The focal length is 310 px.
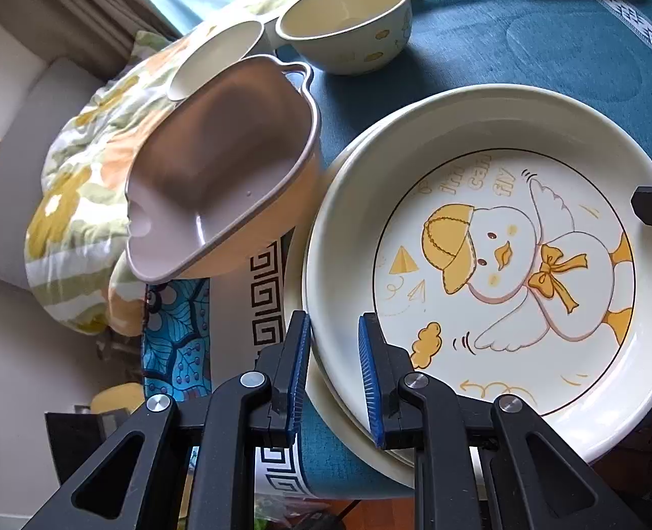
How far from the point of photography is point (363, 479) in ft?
0.445

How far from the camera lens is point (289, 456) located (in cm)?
15.3

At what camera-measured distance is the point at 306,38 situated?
168 millimetres

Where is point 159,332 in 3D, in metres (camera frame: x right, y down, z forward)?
(-0.127, 0.053, 0.211)

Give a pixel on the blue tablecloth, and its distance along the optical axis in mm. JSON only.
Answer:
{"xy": [538, 49], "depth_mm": 162}

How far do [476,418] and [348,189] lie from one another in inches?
4.13

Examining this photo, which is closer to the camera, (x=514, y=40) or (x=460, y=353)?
(x=460, y=353)

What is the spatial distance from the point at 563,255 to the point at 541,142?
0.188 ft

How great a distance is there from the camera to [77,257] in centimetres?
57.7

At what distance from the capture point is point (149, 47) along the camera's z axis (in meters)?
0.990

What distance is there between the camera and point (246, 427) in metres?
0.064

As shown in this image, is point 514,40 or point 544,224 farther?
point 514,40

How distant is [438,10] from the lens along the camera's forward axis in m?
0.211

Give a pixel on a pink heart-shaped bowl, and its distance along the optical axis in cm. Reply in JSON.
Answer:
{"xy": [224, 160], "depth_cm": 23.6}

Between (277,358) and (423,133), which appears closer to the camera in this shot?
(277,358)

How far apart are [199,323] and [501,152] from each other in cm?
21.7

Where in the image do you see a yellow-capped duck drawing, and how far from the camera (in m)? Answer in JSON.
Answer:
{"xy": [502, 257], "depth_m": 0.123}

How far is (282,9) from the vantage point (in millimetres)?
652

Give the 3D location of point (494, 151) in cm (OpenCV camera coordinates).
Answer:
(8.5, -5.6, 13.4)

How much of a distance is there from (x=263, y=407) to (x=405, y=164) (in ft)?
0.404

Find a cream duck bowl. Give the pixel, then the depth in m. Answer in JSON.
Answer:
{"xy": [351, 29], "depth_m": 0.157}
